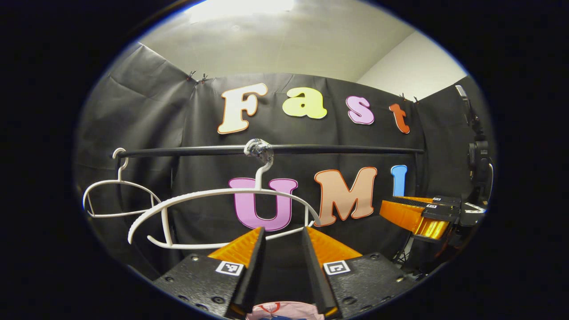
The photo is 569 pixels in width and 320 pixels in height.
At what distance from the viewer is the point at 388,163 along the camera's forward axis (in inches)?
25.26

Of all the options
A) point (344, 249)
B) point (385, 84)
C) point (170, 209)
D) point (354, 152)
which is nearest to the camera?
point (344, 249)

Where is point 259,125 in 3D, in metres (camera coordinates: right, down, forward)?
(-0.118, -0.197, 0.651)

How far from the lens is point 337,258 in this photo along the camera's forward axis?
72 mm

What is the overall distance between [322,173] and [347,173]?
13.5cm

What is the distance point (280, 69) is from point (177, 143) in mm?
1462

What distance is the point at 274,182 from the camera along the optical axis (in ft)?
1.953

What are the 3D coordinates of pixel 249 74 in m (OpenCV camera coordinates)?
(-0.228, -0.650, 0.745)

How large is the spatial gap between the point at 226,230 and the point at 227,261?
23.14 inches

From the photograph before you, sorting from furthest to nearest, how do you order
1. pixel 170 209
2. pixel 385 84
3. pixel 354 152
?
pixel 385 84, pixel 170 209, pixel 354 152

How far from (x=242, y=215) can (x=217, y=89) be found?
83.8 cm

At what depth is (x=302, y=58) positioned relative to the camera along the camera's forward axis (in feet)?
4.080

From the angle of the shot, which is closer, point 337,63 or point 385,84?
point 385,84

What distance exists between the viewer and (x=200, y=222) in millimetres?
543

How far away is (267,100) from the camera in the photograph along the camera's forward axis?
2.232ft

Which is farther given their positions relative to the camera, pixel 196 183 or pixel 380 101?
pixel 380 101

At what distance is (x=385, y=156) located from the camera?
2.125 feet

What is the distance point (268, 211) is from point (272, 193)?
429 millimetres

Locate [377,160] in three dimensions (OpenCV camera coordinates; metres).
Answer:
(0.499, -0.011, 0.642)

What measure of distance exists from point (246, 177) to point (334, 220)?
17.87 inches

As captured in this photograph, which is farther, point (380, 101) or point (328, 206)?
point (380, 101)

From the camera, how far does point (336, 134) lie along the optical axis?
0.651 metres

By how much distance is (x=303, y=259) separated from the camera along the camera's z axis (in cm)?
51.8
